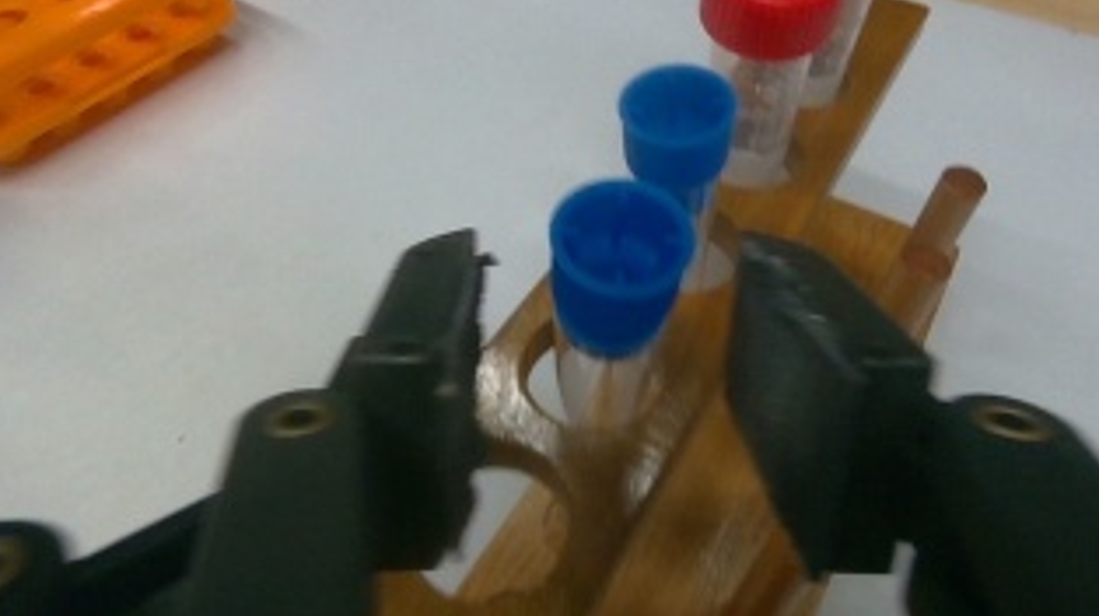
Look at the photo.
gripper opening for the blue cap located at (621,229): 1.2 centimeters
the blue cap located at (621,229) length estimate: 1.8 centimeters
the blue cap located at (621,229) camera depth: 7.6 centimeters
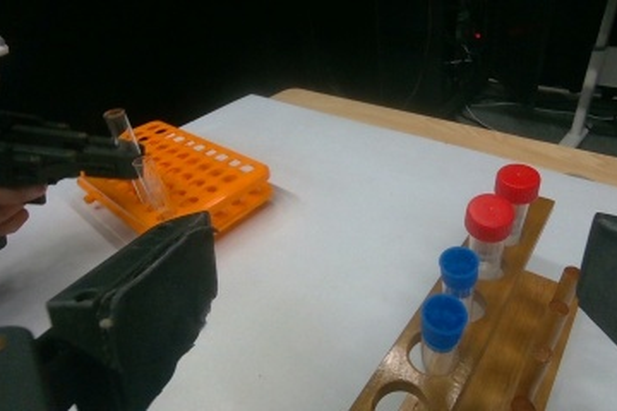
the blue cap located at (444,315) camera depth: 13.4 centimeters
